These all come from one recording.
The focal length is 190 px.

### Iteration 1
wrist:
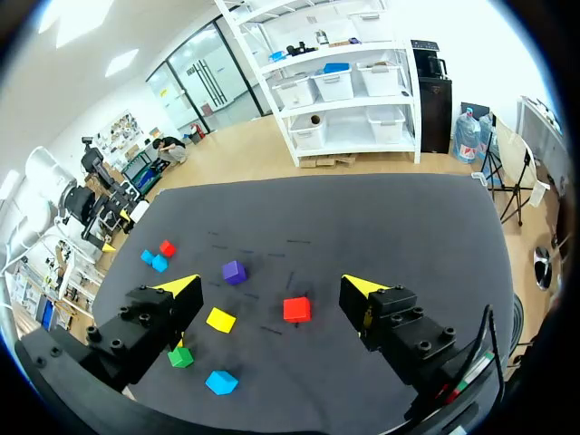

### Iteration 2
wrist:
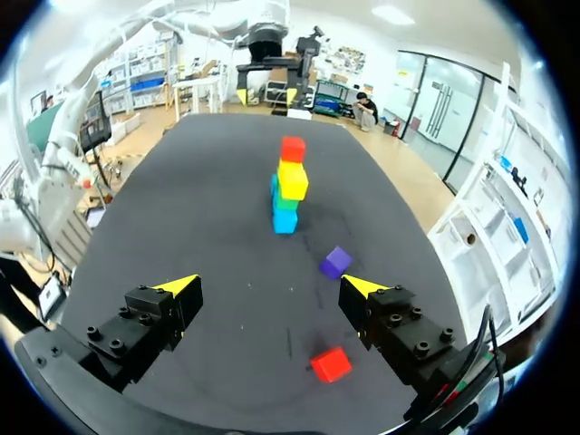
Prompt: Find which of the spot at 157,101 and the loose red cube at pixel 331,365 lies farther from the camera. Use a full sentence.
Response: Of the spot at 157,101 and the loose red cube at pixel 331,365, the one sitting further away is the spot at 157,101.

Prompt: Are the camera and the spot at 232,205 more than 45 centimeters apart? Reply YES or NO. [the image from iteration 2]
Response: NO

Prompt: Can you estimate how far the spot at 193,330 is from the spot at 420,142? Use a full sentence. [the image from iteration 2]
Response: The distance separating the spot at 420,142 and the spot at 193,330 is roughly 494.5 centimeters.

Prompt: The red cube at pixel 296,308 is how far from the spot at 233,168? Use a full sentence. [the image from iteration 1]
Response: In the real scene, the spot at 233,168 and the red cube at pixel 296,308 are separated by 237.7 centimeters, point to point.

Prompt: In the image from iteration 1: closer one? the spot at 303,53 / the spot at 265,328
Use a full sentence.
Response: The spot at 303,53 and the spot at 265,328 differ in depth, and the closer of them is the spot at 265,328.

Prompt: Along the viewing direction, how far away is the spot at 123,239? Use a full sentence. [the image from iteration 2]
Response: As far as I can tell, the spot at 123,239 is 23.5 centimeters from the camera.

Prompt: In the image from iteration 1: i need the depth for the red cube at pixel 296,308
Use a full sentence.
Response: The red cube at pixel 296,308 sits 22.8 centimeters from the camera.

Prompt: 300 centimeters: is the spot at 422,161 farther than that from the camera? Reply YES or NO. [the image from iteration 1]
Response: NO

